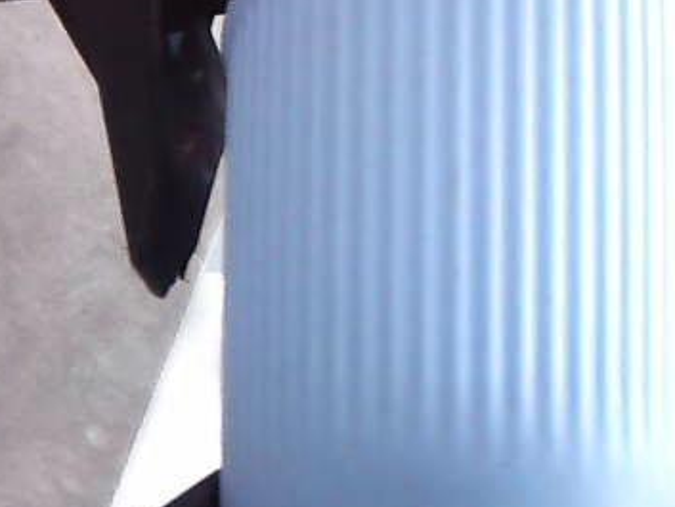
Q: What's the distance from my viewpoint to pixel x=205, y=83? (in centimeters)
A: 20.1 cm
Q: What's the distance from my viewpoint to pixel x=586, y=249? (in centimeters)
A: 9.0 cm
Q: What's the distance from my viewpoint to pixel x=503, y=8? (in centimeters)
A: 9.1 cm
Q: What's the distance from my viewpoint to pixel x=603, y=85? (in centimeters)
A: 9.2 cm
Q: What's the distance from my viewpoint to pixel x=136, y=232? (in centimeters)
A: 19.8 cm
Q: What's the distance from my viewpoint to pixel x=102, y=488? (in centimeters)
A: 42.6 cm
